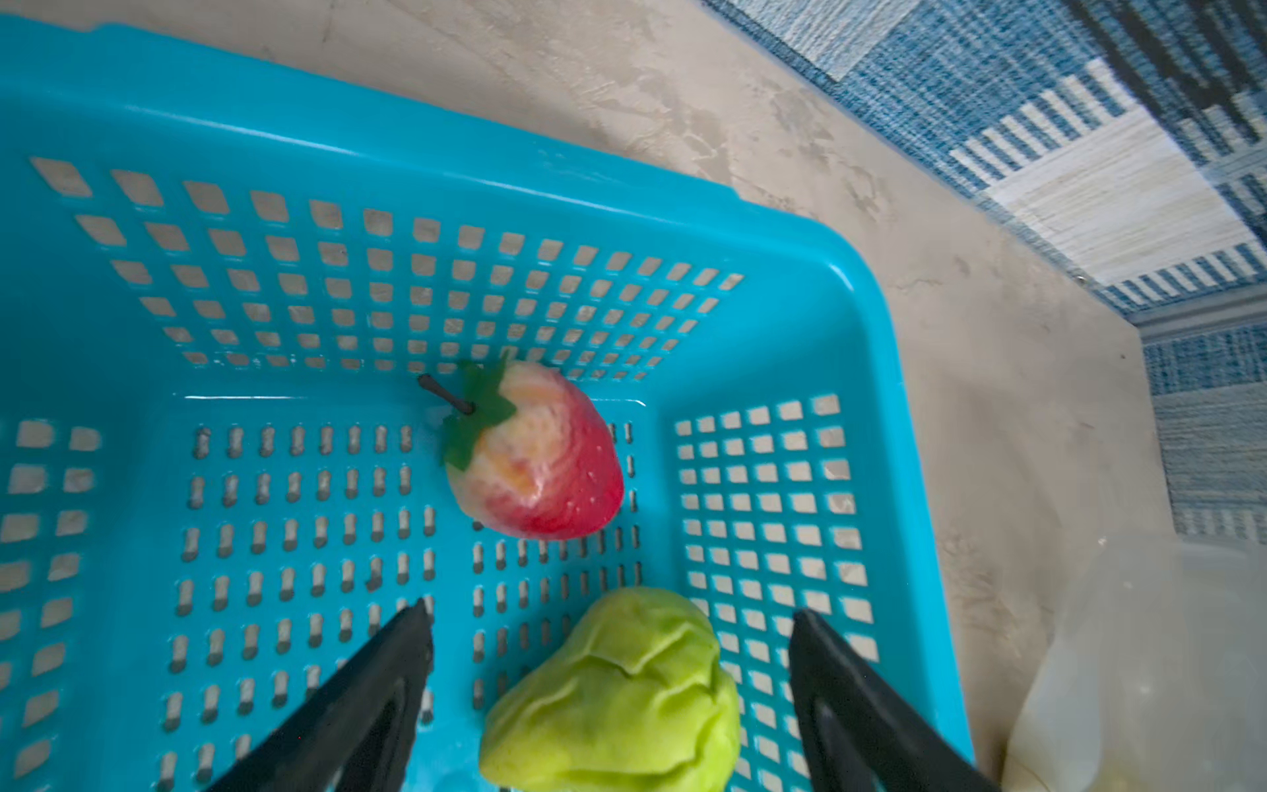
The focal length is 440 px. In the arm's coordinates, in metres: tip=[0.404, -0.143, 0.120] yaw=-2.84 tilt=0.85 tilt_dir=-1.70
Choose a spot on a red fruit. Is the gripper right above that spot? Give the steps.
Red fruit: pixel (530, 452)
Where the gripper would land: (500, 583)
Offset right in the image ≈ -0.006 m (measured in the arm's xy plane; from this camera angle, the point appears right of the landing spot)
Offset up in the image ≈ 0.043 m
Image right, in the arm's axes = (cos(yaw), sin(yaw)) = (cos(-2.84), sin(-2.84)) = (-0.955, -0.297)
Image up, in the arm's axes = (-sin(yaw), cos(yaw)) = (0.297, -0.955)
Move = offset right × image right + offset up × image up = -0.006 × (-0.955, -0.297) + 0.043 × (0.297, -0.955) = (0.019, -0.039) m
Goal = tip + move = (0.404, -0.143) + (0.019, -0.039) = (0.423, -0.182) m
Length of the move = √(0.019² + (-0.039)²) = 0.043 m
Lined up (within 0.02 m)? 0.043 ≥ 0.02, so no
